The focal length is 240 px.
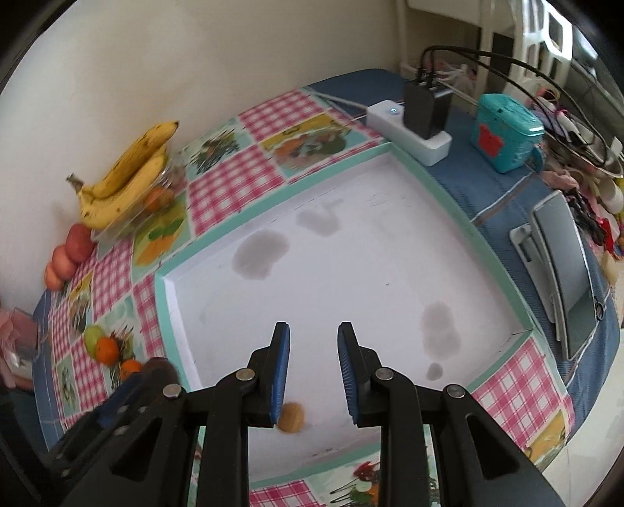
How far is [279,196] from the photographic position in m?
0.22

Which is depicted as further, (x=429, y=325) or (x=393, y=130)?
(x=393, y=130)

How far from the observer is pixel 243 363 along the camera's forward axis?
0.640 ft

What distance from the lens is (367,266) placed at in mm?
206

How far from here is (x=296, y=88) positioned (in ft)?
1.21

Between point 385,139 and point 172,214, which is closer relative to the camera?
point 385,139

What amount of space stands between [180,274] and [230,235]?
0.07m

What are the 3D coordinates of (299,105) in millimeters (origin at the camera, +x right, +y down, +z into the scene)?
(-20, -275, 336)

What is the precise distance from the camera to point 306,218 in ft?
0.77

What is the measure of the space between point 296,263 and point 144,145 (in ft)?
0.92

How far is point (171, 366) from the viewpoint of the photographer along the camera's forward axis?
0.14 meters

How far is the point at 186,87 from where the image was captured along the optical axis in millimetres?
281

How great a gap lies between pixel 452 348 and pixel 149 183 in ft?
1.31

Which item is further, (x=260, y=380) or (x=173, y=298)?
(x=173, y=298)

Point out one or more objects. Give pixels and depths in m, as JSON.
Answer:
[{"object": "small tan fruit", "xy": [290, 417], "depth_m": 0.166}]

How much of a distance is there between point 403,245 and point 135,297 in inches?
12.78

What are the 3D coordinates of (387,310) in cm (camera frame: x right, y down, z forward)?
(6.3, 3.5, 18.9)

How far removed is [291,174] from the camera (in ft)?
0.85
